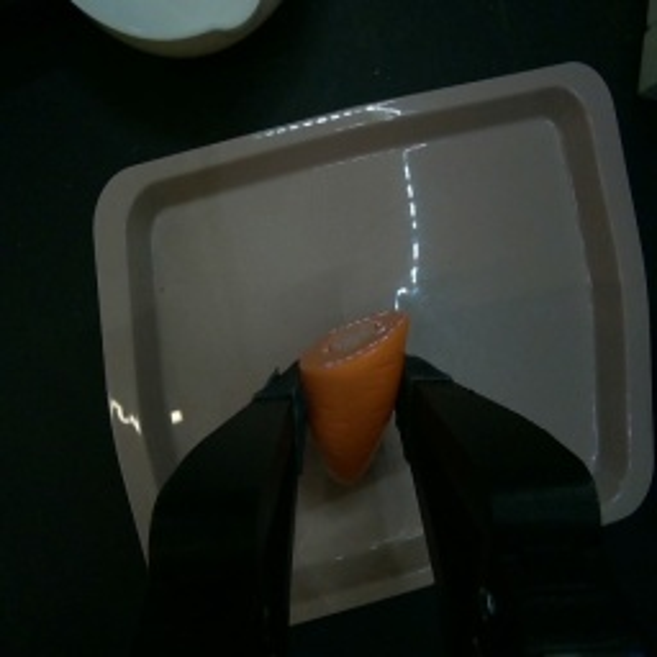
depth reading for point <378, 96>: 0.17 m.
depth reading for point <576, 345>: 0.17 m.
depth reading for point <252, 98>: 0.16 m.
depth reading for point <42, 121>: 0.16 m.
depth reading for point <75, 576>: 0.16 m.
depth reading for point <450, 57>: 0.17 m.
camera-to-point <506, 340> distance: 0.17 m.
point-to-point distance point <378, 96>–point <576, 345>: 0.11 m.
